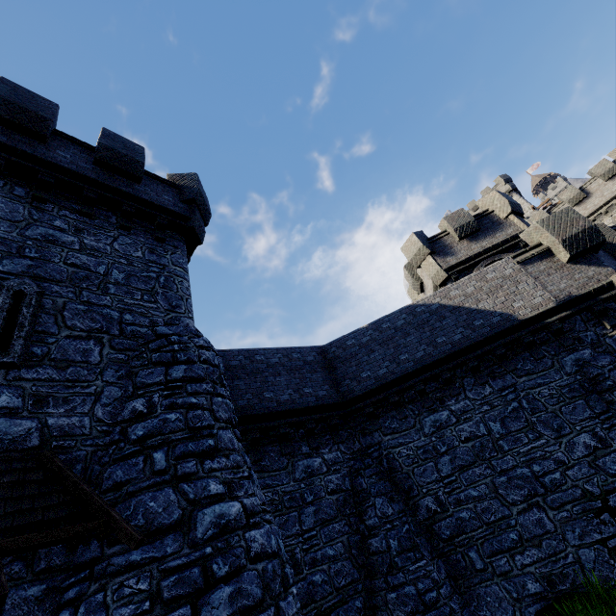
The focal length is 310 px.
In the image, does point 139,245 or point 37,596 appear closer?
point 37,596

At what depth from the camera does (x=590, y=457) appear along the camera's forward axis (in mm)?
8812

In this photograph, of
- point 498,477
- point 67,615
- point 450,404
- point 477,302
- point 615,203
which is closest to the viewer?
point 67,615

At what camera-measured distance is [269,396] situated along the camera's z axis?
34.3 ft

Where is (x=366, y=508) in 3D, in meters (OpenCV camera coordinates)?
(1.78, 6.12, 9.40)

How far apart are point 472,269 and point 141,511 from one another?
18234mm

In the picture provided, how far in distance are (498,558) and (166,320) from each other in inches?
437

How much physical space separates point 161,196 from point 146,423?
8149 mm

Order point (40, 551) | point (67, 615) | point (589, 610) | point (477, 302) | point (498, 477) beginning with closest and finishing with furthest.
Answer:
point (67, 615) → point (40, 551) → point (589, 610) → point (498, 477) → point (477, 302)

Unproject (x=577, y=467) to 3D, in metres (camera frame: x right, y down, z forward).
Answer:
(7.72, 4.55, 8.80)

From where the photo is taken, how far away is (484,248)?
56.6 ft

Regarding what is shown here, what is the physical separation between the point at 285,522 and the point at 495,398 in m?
7.70

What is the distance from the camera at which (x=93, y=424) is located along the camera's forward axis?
18.5 ft

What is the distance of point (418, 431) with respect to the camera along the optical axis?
1062 centimetres

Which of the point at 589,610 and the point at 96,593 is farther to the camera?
the point at 589,610

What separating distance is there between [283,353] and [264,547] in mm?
7040

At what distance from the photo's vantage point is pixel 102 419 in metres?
5.77

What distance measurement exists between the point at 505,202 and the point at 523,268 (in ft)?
26.7

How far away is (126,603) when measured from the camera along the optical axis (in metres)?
3.96

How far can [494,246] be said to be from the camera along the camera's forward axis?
56.4ft

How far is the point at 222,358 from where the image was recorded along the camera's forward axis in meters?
10.7

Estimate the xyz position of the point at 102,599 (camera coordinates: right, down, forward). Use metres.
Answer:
(-2.69, 3.81, 4.03)
